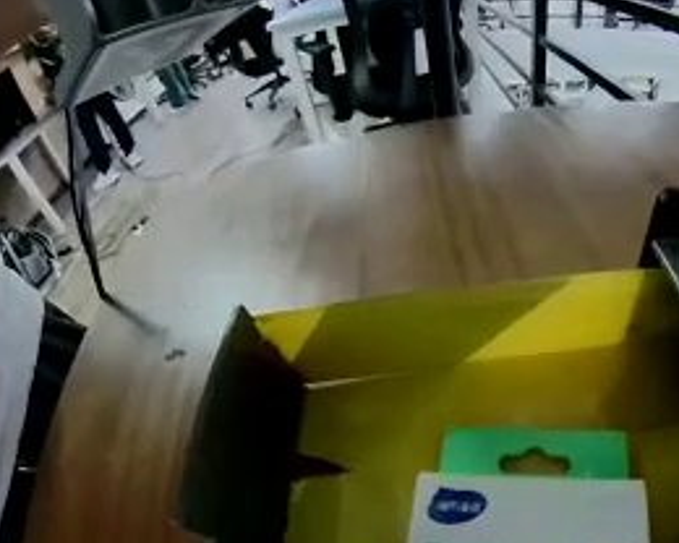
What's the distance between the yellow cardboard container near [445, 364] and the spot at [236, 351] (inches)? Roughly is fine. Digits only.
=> 3
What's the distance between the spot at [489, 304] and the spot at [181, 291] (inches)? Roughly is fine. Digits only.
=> 9
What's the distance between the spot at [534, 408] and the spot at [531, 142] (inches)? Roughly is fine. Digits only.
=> 10
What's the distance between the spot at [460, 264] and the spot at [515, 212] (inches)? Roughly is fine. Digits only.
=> 2
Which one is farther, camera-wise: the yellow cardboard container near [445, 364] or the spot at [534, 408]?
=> yellow cardboard container near [445, 364]
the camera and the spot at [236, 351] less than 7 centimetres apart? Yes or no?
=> no
